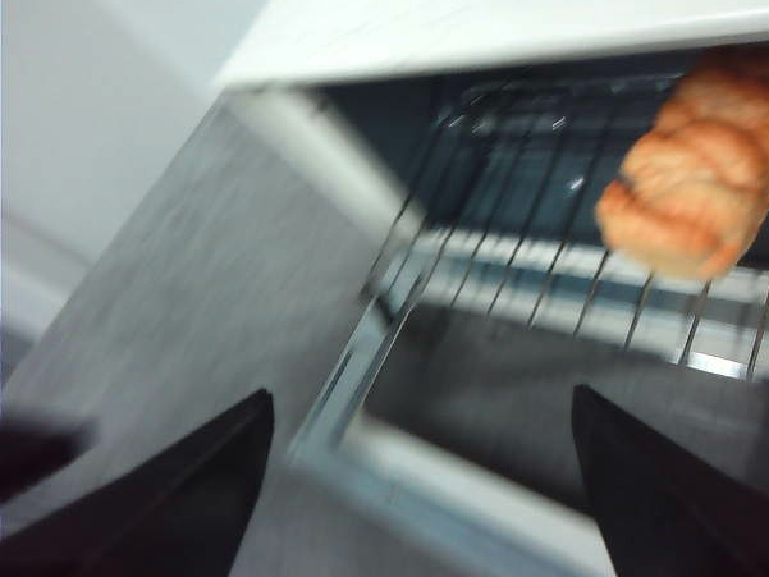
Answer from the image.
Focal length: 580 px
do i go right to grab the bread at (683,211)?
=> Yes
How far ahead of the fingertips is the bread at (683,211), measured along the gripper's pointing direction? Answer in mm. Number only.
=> 102
